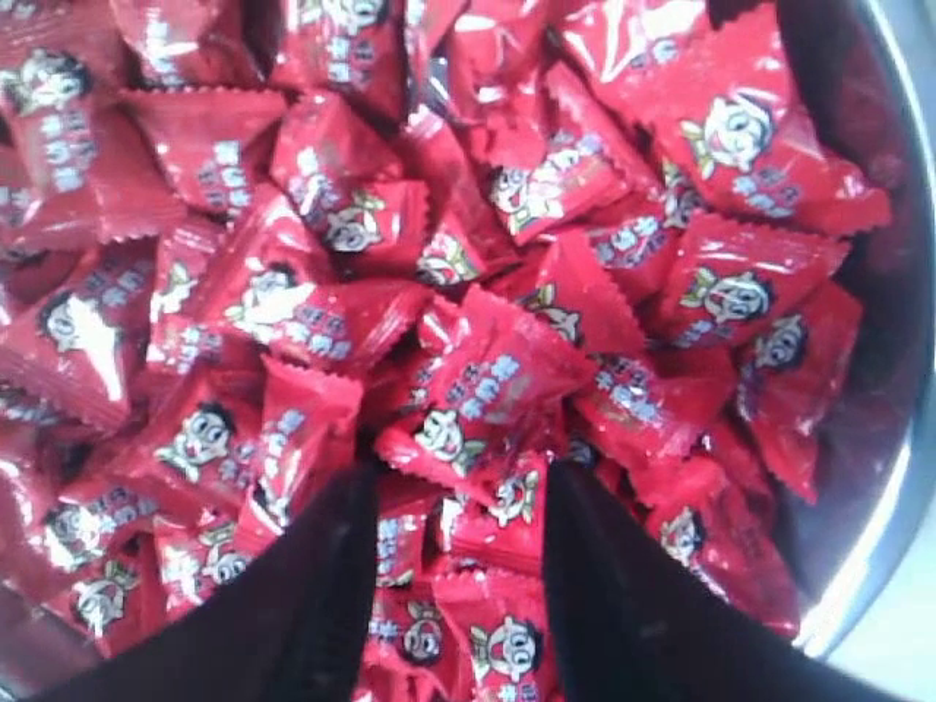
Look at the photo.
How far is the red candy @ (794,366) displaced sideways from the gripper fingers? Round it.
Right: 6cm

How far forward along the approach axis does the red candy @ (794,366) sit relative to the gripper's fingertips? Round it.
Approx. 2cm

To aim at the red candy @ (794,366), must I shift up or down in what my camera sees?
Up

